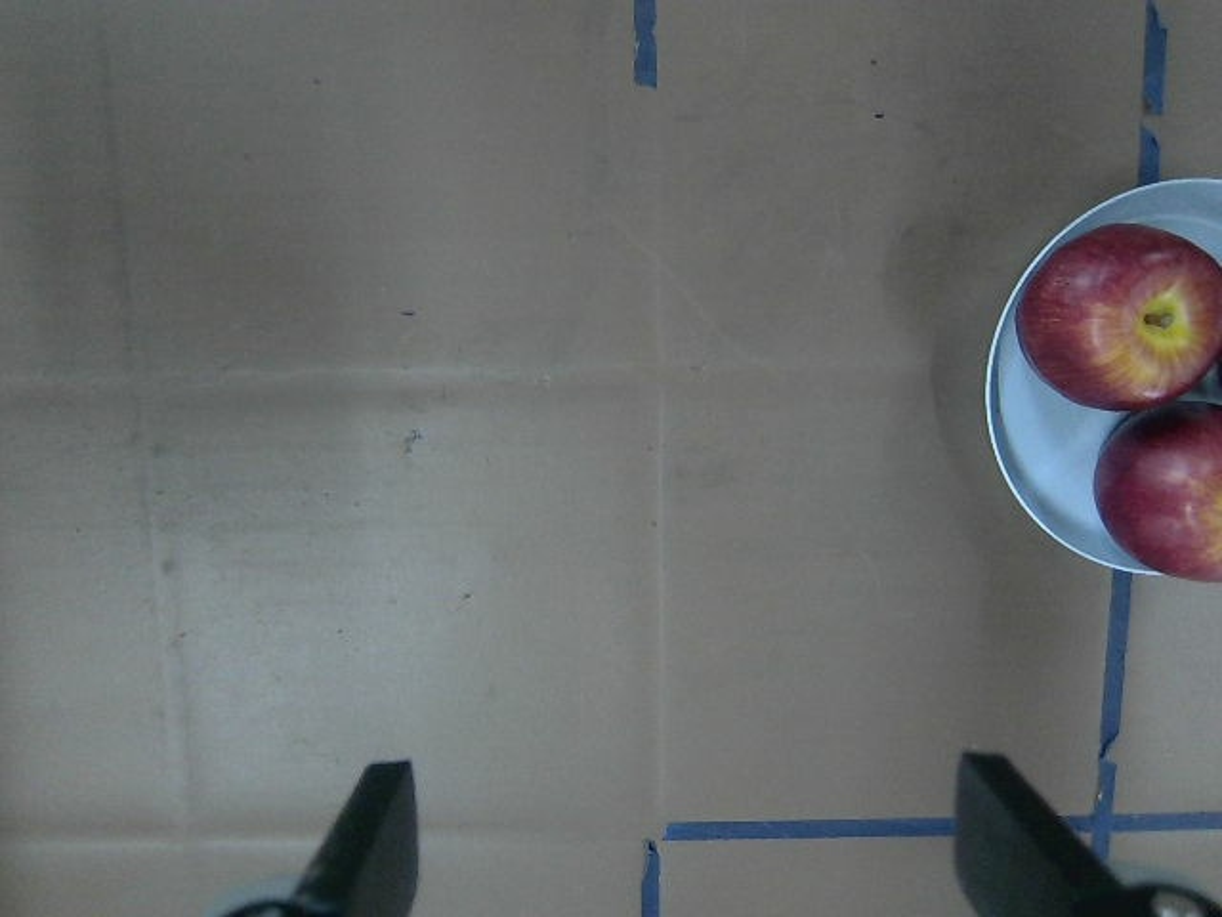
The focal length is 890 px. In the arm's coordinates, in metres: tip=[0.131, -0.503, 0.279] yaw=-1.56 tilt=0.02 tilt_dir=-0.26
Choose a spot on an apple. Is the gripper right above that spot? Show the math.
Apple: at (1117, 319)
Spot straight below the gripper: (640, 532)
Offset right in the image ≈ 0.191 m
Offset up in the image ≈ 0.094 m
Image right, in the arm's axes = (cos(yaw), sin(yaw)) = (cos(-1.56), sin(-1.56)) = (0.011, -1.000)
Image up, in the arm's axes = (-sin(yaw), cos(yaw)) = (1.000, 0.011)
Move = offset right × image right + offset up × image up = 0.191 × (0.011, -1.000) + 0.094 × (1.000, 0.011) = (0.096, -0.190) m
New position = tip + move = (0.131, -0.503) + (0.096, -0.190) = (0.227, -0.693) m
Length of the move = √(0.096² + (-0.190)²) = 0.213 m
Lined up (within 0.02 m)? 0.213 ≥ 0.02, so no
